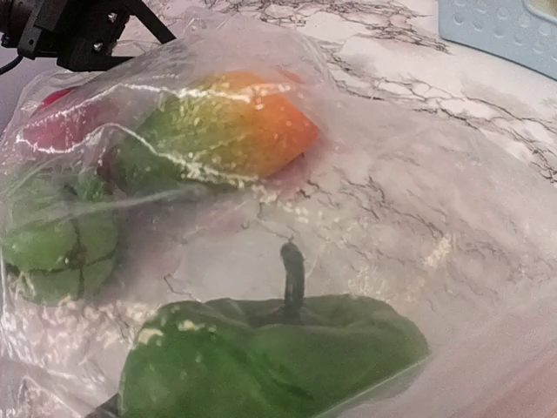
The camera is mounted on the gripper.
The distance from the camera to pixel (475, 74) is 6.0 inches.
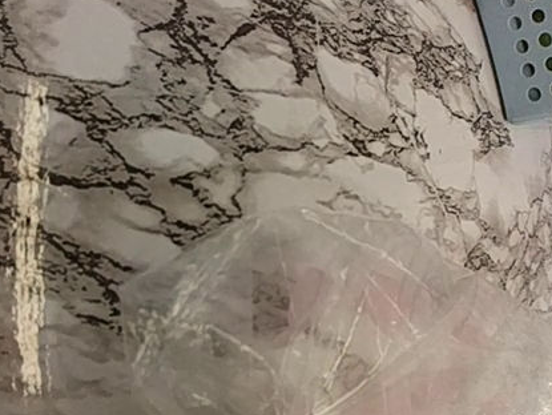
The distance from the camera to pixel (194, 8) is 4.2 inches.
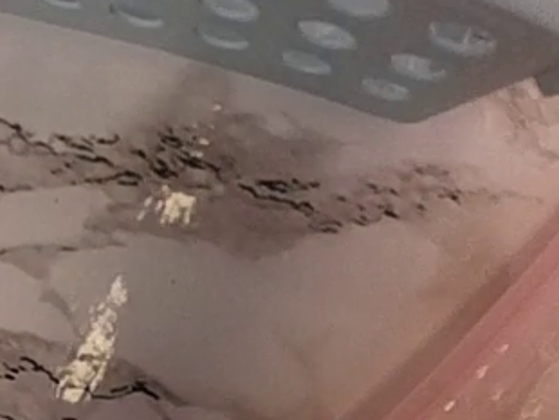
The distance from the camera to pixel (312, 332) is 4.9 inches.
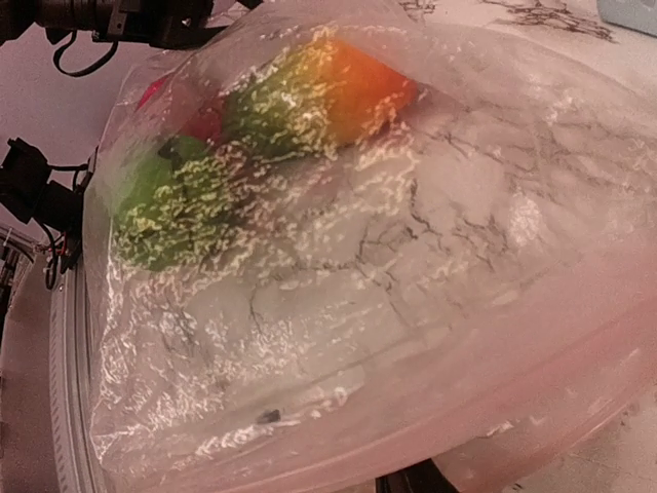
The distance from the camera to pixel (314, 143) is 6.3 inches.
